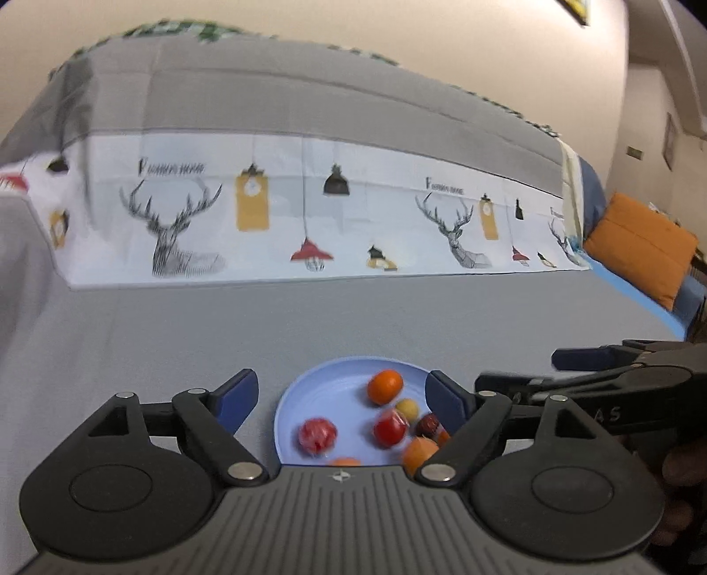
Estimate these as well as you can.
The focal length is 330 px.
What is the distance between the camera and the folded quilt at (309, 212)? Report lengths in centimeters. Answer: 61.7 cm
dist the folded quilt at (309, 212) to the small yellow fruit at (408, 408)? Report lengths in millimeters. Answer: 437 mm
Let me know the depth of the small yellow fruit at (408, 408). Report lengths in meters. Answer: 0.296 m
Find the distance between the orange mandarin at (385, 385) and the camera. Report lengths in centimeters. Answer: 31.1 cm
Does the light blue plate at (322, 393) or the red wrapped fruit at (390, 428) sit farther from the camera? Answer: The light blue plate
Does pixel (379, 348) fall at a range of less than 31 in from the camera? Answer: Yep
